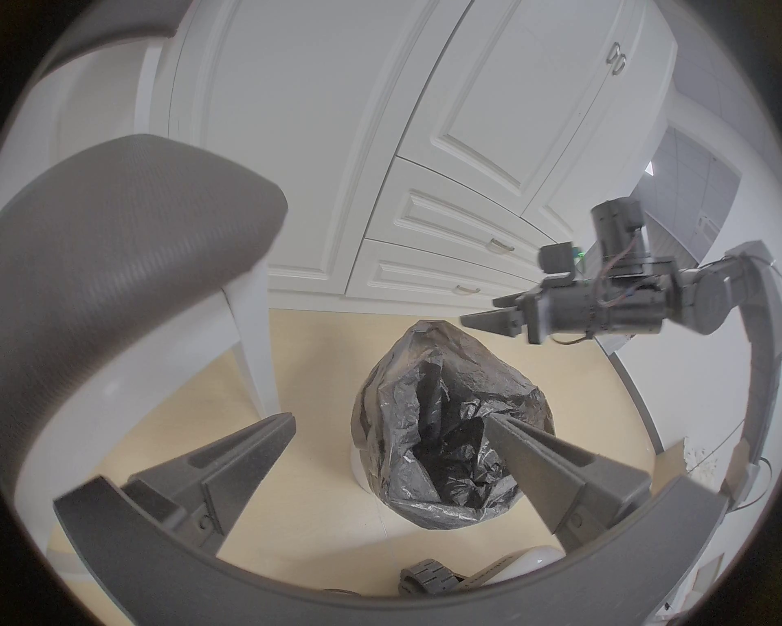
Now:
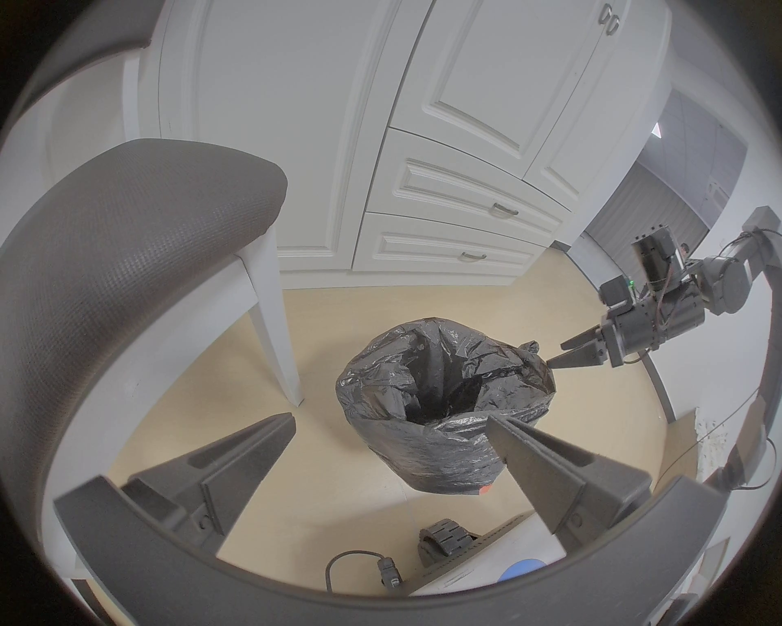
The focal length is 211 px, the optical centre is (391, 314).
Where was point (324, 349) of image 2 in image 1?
[310, 375]
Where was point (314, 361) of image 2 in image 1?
[298, 386]
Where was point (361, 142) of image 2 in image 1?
[367, 168]
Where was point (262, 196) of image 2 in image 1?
[256, 220]
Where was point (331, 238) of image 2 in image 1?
[327, 261]
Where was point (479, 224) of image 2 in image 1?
[476, 259]
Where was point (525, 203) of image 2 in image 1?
[522, 240]
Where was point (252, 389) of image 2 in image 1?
[231, 410]
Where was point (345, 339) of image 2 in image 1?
[332, 366]
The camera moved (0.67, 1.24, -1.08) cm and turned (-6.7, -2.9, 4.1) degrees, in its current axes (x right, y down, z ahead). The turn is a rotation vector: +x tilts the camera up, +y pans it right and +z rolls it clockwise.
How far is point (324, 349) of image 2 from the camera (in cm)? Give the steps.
In image 1: (310, 375)
Lens distortion: small
With the camera's turn undone = (310, 375) rotated by (6.7, 2.9, -4.1) degrees = (328, 353)
Disparity in x = 328 - 324 = 4 px, too small to triangulate
Depth ≈ 50.6 cm
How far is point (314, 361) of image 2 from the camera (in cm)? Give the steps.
In image 1: (298, 386)
Lens distortion: small
With the camera's turn undone = (298, 386) rotated by (6.7, 2.9, -4.1) degrees = (318, 364)
Disparity in x = 318 - 314 = 4 px, too small to triangulate
Depth ≈ 48.0 cm
